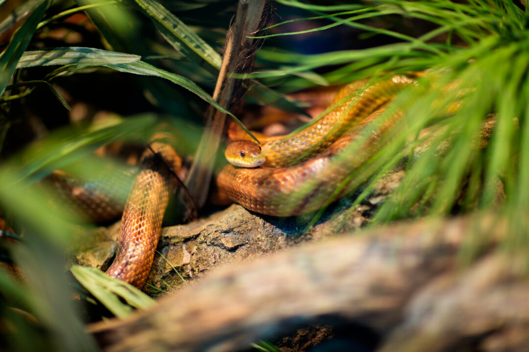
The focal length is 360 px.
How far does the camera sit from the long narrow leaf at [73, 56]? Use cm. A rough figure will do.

30 cm.

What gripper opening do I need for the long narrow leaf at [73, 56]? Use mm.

13 mm.

